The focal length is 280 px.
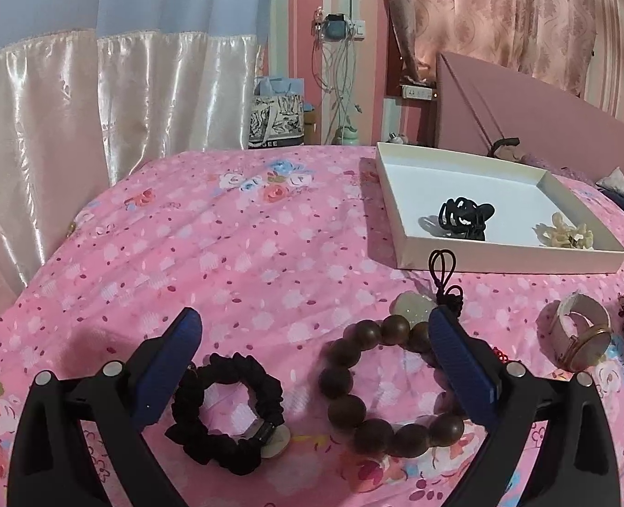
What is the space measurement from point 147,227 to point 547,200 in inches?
22.04

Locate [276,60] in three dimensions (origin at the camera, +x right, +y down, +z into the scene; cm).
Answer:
(-15.8, -83.8, 103.3)

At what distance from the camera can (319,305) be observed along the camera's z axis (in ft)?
0.639

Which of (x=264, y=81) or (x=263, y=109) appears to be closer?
(x=263, y=109)

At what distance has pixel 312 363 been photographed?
0.160 meters

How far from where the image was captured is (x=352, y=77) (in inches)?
42.34

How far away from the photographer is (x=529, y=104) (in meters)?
0.984

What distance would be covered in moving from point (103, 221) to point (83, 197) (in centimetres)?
7.7

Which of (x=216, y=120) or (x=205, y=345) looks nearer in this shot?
(x=205, y=345)

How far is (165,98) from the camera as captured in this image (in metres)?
0.448

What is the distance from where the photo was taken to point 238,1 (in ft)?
1.574

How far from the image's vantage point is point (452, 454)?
0.361 ft

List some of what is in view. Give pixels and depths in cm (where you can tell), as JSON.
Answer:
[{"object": "brown bead bracelet", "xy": [383, 387]}, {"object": "black scrunchie", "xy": [228, 407], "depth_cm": 13.6}, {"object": "bed", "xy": [220, 238], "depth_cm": 24.8}, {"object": "satin curtain", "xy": [60, 121]}]

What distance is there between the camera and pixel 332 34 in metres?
0.940

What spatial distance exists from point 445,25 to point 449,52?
13.9 cm

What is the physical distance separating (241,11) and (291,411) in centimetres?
79.1

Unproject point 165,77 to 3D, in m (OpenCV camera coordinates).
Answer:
(-0.285, -0.333, 0.419)

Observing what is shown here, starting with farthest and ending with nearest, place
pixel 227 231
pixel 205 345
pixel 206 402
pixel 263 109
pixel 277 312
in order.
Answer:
pixel 263 109 → pixel 227 231 → pixel 277 312 → pixel 205 345 → pixel 206 402
